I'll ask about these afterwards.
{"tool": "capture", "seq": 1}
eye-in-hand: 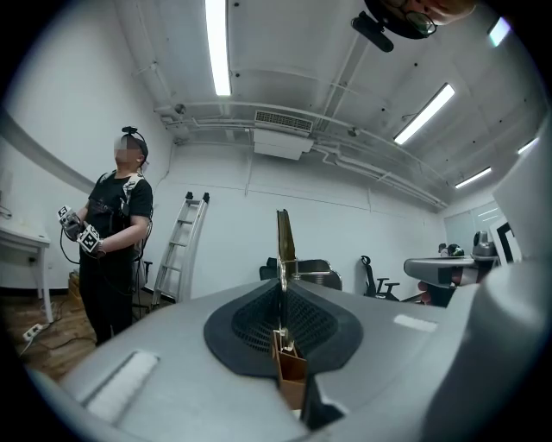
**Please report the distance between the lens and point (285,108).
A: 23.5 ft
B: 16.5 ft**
B

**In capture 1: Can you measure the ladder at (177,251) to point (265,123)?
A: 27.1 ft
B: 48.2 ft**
A

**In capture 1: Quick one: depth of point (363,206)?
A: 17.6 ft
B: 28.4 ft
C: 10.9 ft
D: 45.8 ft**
B

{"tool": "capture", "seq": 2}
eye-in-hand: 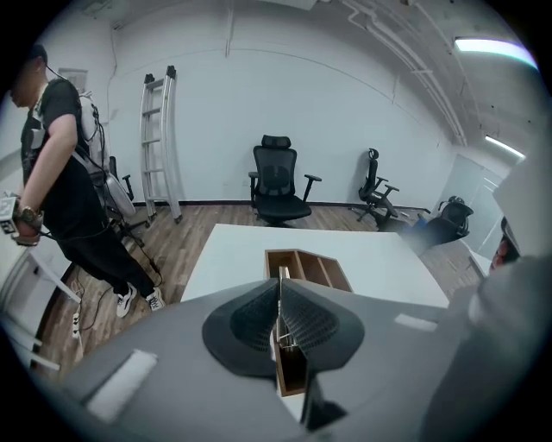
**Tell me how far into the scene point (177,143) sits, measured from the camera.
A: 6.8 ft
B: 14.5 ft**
B

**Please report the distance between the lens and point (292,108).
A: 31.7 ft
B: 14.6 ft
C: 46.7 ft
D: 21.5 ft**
B

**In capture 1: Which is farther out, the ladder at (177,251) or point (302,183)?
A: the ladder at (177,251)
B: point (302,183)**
B

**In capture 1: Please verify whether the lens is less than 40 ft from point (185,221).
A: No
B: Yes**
B

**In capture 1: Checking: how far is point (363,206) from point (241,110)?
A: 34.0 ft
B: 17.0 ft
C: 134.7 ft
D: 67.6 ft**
A

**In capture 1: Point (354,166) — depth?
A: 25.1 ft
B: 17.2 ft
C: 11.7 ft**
A

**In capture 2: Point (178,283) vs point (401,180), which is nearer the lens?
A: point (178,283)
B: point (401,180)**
A

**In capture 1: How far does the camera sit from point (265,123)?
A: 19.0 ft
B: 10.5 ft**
A

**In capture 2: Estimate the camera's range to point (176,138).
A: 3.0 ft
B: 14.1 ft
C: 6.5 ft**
B

